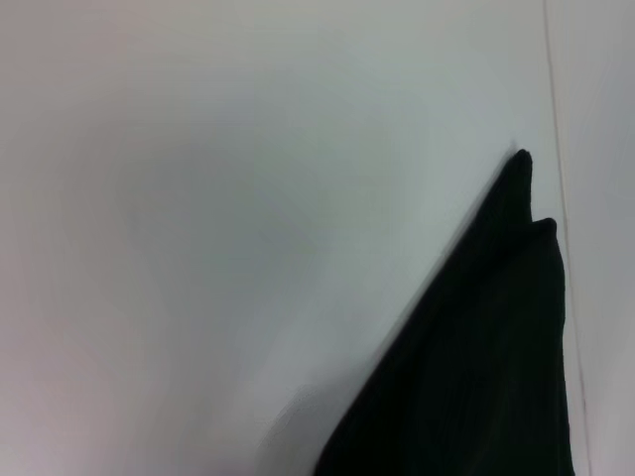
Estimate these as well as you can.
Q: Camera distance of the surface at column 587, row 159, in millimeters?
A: 396
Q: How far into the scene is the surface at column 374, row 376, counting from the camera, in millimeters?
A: 213
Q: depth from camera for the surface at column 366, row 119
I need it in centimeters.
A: 19.3
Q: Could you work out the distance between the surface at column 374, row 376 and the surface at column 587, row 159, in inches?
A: 10.3
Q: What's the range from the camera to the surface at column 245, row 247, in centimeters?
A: 15.5
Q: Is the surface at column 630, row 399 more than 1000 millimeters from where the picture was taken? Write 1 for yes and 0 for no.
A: 0
